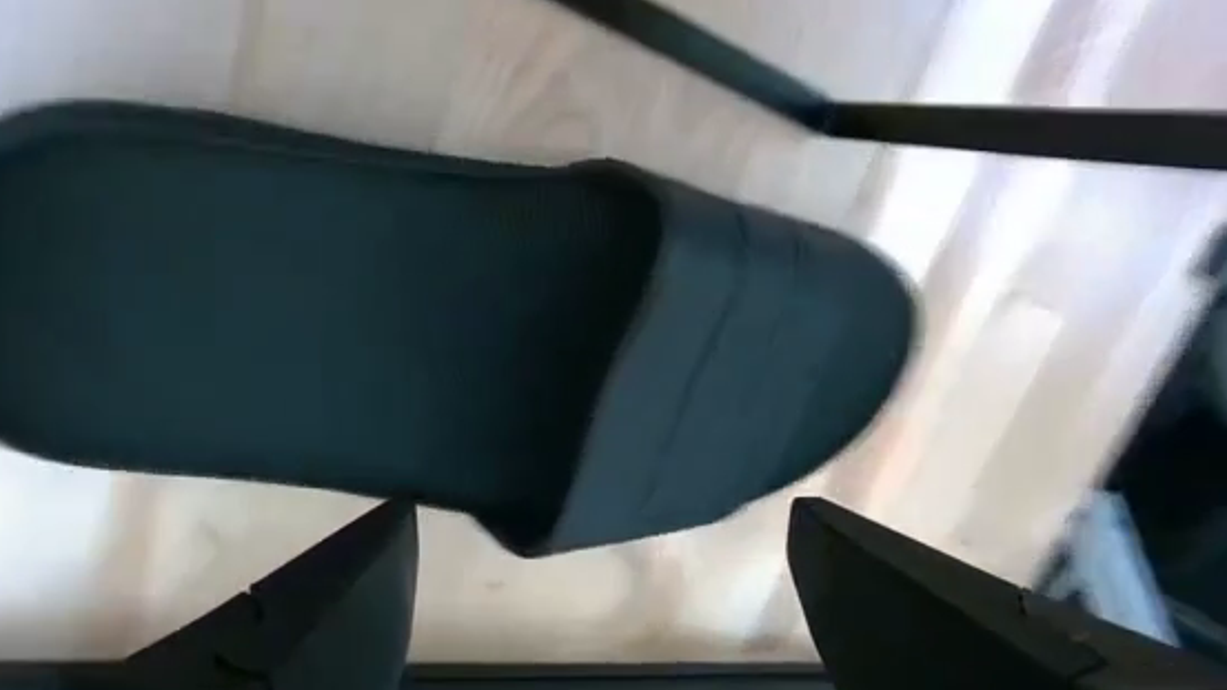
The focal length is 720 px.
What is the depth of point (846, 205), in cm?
24.3
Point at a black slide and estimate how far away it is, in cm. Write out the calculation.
Location: (571, 349)
Endpoints: (369, 493), (437, 156)
Size in pixels = √((437 - 369)² + (493 - 156)²) = 344 px
True size ≈ 9.3 cm
Distance from the camera = focal length · true size / size in pixels = 720 · 9.3 / 344 = 19.5 cm
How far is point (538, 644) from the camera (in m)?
0.266
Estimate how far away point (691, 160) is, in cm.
21.5
